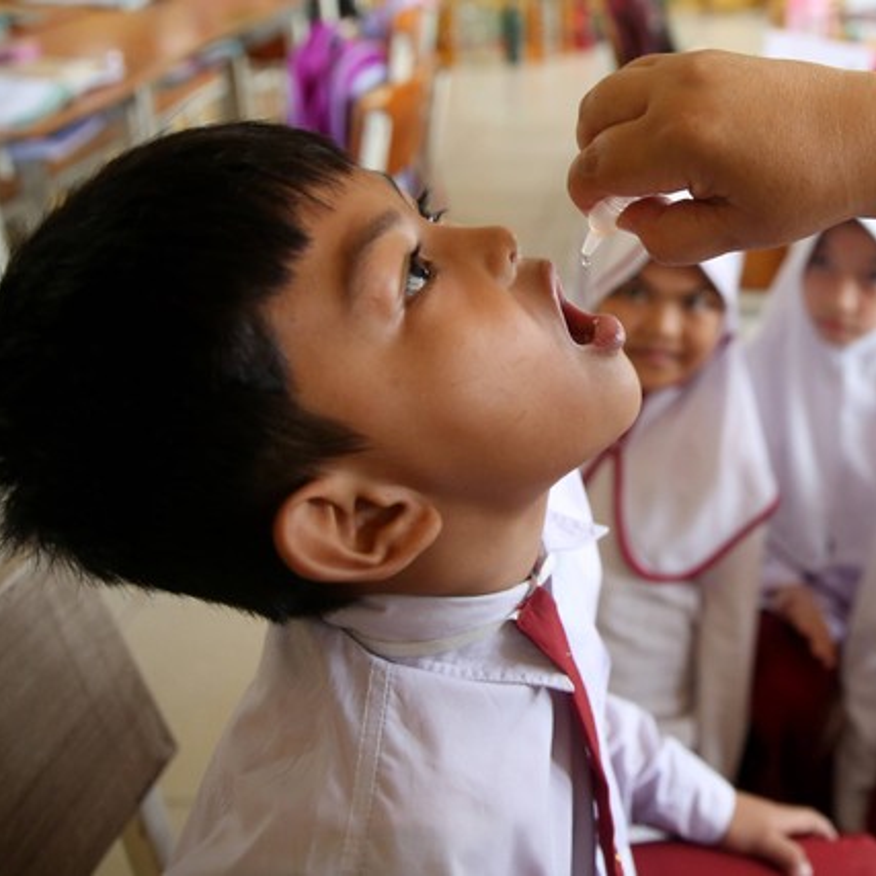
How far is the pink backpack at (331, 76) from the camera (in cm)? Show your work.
Edges: (357, 36), (314, 132)
Physical size ≈ 24.5 cm
Size in the image = √((357 − 314)² + (132 − 36)²) = 105 px
Focal length ≈ 1040 px
Distance from the camera = focal length × physical size ÷ size in the image = 1040 × 24.5 ÷ 105 = 242.7 cm
